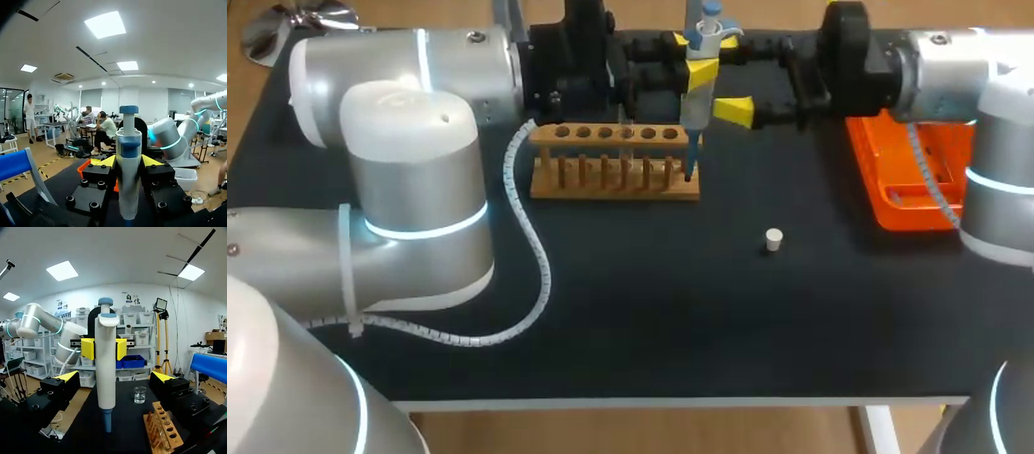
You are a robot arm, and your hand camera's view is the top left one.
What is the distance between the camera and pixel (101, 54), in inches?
91.6in

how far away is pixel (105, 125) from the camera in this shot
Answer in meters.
2.407m

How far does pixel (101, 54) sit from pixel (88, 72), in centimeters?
133.8cm

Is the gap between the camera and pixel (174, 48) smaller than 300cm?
yes

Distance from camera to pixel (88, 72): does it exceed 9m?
no

